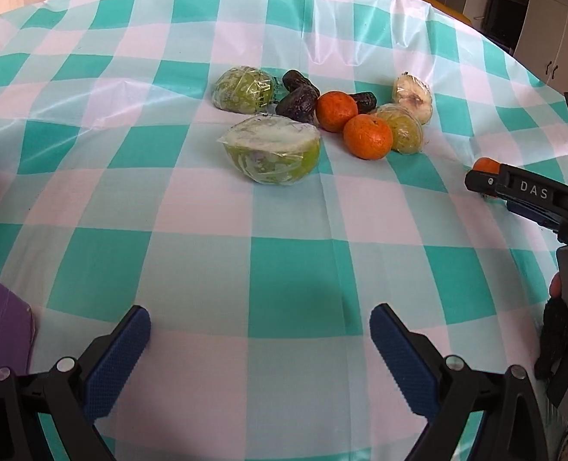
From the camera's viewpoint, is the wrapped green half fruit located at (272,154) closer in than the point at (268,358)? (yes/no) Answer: no
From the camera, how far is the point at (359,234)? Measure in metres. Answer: 0.168 m
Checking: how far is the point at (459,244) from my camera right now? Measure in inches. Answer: 7.2 in
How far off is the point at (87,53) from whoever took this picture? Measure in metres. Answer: 0.182 m
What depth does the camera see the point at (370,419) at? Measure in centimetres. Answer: 10.3 cm
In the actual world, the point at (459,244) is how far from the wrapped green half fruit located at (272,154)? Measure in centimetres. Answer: 16.2 cm
